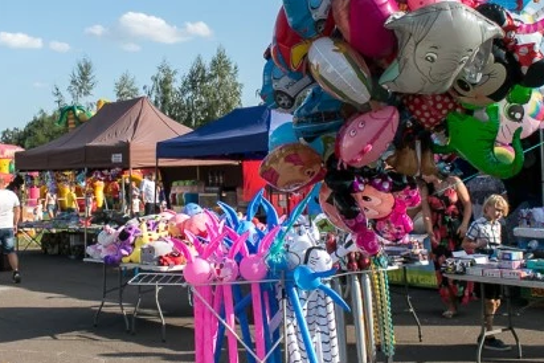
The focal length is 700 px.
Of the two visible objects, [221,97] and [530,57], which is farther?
[221,97]

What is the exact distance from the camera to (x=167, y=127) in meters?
14.9

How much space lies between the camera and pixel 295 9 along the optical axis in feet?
11.8

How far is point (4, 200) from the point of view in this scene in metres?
10.6

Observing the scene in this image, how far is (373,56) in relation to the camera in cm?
339

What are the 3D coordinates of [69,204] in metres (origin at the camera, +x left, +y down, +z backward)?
(6.38, 0.73, -21.91)

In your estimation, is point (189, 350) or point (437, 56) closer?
point (437, 56)

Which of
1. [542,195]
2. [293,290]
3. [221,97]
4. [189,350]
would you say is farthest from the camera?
[221,97]

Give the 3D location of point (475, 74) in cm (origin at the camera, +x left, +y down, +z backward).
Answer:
(-93, -49, -321)

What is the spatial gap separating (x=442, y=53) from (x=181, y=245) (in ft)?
8.38

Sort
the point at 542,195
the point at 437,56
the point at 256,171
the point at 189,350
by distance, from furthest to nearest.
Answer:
the point at 256,171
the point at 542,195
the point at 189,350
the point at 437,56

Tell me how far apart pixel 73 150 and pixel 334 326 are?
34.6ft

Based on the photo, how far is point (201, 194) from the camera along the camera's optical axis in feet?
49.4

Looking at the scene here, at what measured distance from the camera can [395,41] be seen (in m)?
3.27

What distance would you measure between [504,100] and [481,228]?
151 inches

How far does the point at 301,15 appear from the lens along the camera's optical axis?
3611 mm

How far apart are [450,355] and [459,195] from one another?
60.4 inches

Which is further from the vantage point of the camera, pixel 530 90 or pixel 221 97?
pixel 221 97

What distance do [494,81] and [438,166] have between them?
4.20 ft

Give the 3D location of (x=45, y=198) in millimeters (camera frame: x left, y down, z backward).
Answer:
(8615, 628, -26429)

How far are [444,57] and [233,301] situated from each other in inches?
96.8

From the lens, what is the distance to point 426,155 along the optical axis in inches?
156

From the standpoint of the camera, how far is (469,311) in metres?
8.25
